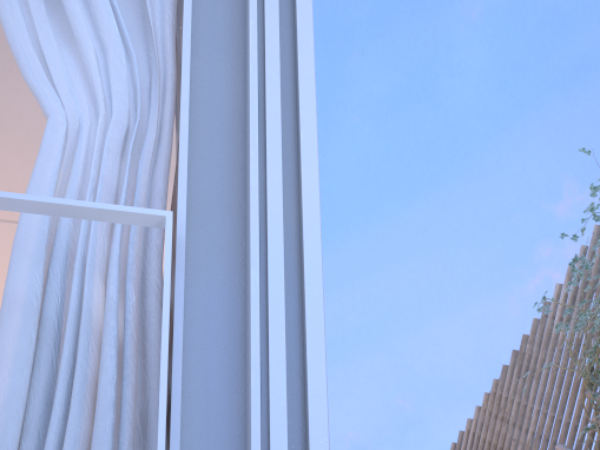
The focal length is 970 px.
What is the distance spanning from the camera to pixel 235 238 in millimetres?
1271

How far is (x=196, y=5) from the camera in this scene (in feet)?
5.08

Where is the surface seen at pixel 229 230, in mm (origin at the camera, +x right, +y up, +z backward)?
(-84, -8, -1278)

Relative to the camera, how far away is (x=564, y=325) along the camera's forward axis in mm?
4364

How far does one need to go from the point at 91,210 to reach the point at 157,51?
47cm

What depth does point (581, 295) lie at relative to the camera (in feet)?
14.1

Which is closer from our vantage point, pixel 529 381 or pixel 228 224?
pixel 228 224

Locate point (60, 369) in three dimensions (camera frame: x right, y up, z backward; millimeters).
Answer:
(-269, -151, -1148)

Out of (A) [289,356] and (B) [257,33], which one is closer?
(A) [289,356]

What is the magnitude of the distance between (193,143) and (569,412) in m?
3.12

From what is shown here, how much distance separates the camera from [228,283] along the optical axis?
122 cm

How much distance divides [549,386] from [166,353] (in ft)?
11.8

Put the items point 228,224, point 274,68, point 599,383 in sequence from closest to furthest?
point 228,224
point 274,68
point 599,383

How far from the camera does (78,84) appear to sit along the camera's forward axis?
1501 mm

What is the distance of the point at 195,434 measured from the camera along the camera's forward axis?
1065 millimetres

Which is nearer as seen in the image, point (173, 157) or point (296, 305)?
point (296, 305)

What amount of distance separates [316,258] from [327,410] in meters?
0.20

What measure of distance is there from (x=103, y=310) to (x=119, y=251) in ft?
0.24

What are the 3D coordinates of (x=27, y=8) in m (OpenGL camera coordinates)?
(-0.36, 0.25, -1.57)

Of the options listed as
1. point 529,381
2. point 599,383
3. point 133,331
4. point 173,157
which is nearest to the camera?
point 133,331

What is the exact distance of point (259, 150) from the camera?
129 cm

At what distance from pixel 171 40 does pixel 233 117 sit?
0.66 feet

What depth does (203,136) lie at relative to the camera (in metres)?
1.38
